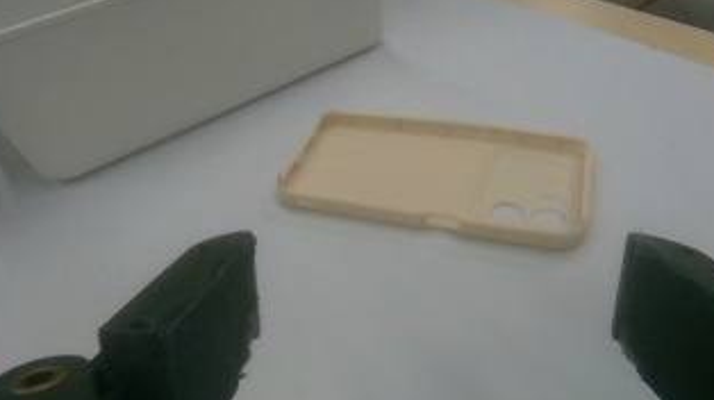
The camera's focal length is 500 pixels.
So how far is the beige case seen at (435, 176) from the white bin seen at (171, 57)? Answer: 17.4 cm
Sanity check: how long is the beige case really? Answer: 17.1 cm
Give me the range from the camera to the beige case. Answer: 28.4 cm
